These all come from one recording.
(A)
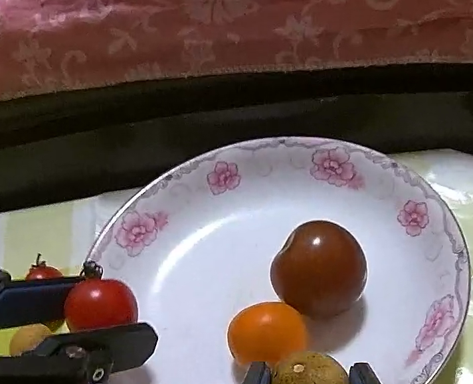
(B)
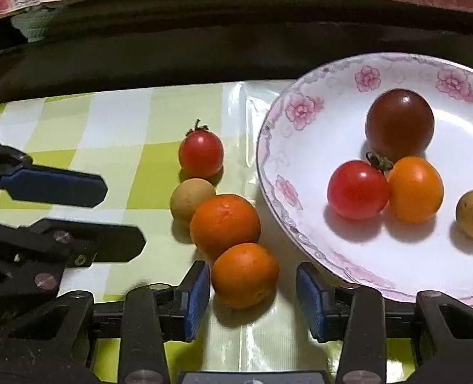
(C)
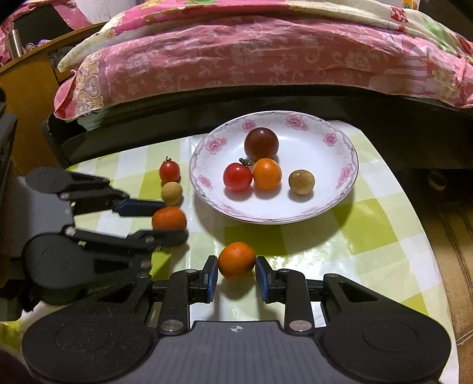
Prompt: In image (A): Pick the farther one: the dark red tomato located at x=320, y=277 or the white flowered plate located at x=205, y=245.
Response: The white flowered plate lies farther out.

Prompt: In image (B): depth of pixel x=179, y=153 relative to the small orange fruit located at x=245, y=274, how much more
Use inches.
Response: That's about 2.7 inches.

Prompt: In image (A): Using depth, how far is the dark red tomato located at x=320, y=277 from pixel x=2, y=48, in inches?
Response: Around 9.6 inches, point to point.

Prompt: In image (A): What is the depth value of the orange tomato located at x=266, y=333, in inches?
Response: It's 7.6 inches away.

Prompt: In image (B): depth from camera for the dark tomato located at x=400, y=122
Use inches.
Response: Around 7.3 inches.

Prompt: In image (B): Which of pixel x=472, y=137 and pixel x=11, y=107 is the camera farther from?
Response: Farther: pixel x=11, y=107

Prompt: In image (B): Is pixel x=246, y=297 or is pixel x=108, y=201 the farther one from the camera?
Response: Pixel x=108, y=201 sits farther back.

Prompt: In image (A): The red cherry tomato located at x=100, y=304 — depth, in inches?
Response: 7.2 inches from the camera.

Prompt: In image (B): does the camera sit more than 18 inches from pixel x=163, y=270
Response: no

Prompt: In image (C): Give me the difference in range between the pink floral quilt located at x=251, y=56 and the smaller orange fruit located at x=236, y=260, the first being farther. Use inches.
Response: Roughly 4.3 inches farther from the camera.

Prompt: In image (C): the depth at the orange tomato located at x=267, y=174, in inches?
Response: The depth is 8.5 inches.

